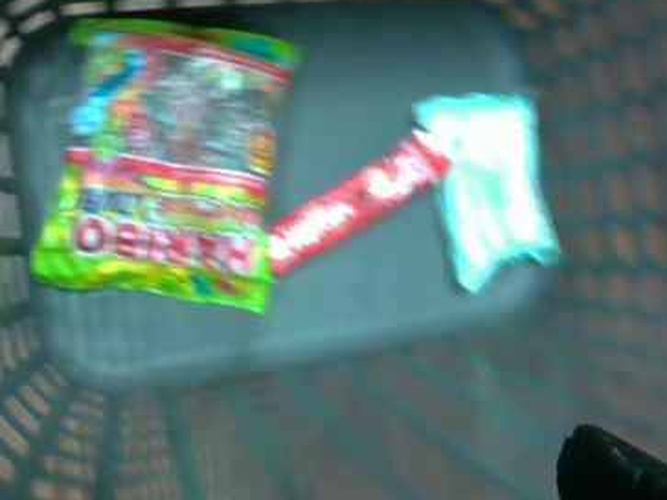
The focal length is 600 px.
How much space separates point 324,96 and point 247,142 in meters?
0.078

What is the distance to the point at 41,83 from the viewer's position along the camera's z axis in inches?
13.51

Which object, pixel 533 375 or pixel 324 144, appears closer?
pixel 533 375

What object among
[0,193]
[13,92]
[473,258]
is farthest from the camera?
[473,258]

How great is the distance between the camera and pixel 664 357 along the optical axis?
0.332 m

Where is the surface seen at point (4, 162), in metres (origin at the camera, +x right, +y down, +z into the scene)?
(-0.182, -0.048, 0.312)

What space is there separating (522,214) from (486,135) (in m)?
0.060

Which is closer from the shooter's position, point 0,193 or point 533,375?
point 0,193

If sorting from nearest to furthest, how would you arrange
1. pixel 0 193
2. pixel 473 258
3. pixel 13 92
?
pixel 0 193
pixel 13 92
pixel 473 258

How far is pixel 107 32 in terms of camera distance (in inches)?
12.99

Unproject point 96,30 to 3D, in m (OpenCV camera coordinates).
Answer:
(-0.137, -0.127, 0.331)

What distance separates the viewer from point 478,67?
43.9 cm

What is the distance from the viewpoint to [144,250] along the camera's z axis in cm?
33.3

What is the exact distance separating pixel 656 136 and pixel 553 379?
151 millimetres

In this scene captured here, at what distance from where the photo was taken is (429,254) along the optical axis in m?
0.421

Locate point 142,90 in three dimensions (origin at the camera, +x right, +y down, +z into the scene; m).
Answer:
(-0.110, -0.091, 0.332)

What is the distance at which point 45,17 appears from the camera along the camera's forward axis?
321 mm

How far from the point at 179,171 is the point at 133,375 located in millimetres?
128

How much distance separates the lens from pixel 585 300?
407 millimetres

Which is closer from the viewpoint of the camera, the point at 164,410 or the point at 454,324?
the point at 164,410

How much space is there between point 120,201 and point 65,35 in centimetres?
11.0

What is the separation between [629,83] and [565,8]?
2.61 inches

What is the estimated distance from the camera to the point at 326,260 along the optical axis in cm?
39.8
